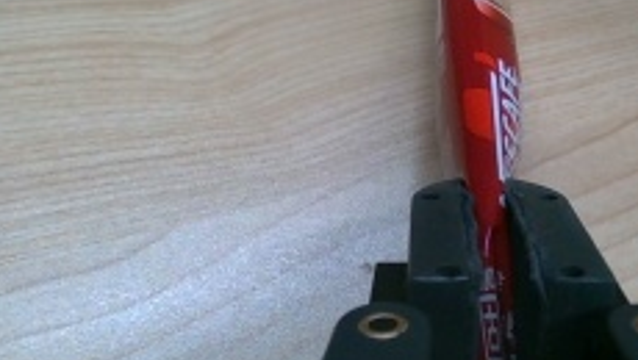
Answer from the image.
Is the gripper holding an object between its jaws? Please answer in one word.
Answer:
Yes
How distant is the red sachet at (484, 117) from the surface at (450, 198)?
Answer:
approx. 0.7 inches
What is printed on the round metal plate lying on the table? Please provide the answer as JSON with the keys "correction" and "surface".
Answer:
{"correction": "There is no round metal plate lying on the table, so no printing on one can be read.", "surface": "pale with a wood grain pattern"}
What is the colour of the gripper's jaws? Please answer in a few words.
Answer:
Black or very dark grey
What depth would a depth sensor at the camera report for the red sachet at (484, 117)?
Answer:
approx. 4.1 inches
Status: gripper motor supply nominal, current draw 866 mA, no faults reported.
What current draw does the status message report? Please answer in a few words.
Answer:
866 mA
